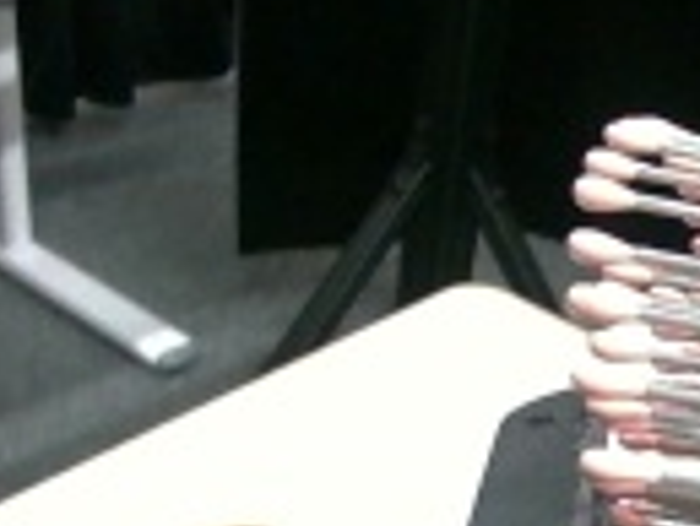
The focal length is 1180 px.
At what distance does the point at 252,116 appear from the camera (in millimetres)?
1670

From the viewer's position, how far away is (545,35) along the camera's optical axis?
1.60 meters

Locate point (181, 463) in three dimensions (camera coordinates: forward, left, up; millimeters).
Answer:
(505, 65, -83)

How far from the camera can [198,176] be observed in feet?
7.18

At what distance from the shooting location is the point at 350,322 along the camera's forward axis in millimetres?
1837

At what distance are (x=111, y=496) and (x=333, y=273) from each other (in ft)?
3.64

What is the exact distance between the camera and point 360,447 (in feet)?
1.70

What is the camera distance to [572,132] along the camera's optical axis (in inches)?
63.43

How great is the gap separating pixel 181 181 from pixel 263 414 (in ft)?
5.45

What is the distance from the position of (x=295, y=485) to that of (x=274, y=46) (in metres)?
1.19

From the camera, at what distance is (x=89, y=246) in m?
1.96

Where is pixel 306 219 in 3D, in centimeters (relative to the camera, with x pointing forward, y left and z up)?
(173.0, 5.0, 5.7)

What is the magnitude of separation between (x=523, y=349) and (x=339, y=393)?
10.0cm

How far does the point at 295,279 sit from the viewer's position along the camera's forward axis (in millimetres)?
1922

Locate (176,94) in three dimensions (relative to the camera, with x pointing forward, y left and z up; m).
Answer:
(2.474, 0.309, 0.313)

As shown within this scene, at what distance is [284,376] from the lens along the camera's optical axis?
564 millimetres
